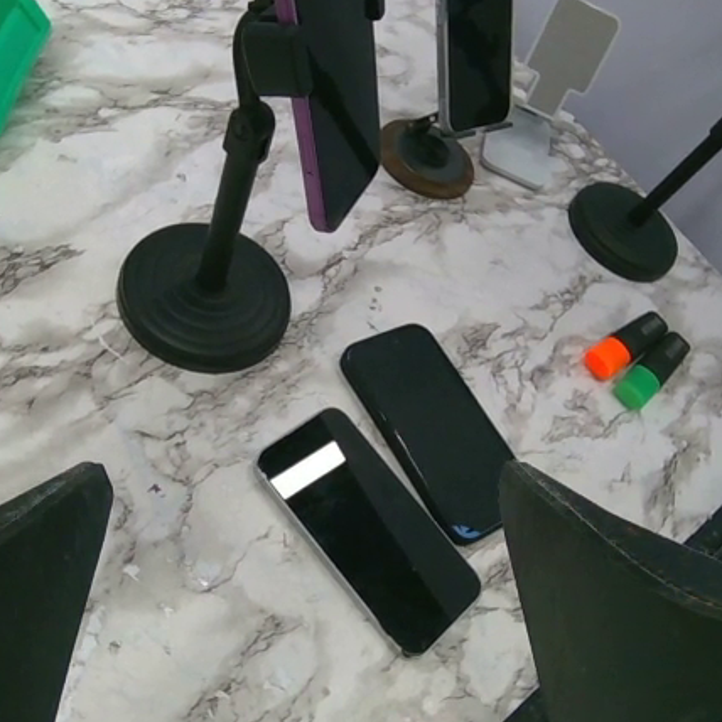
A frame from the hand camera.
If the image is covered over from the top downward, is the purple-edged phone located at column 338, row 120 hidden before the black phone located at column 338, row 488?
Yes.
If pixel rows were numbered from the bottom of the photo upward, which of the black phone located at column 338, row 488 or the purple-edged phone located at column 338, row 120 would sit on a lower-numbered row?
The black phone.
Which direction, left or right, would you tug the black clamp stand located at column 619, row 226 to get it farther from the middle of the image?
Right.
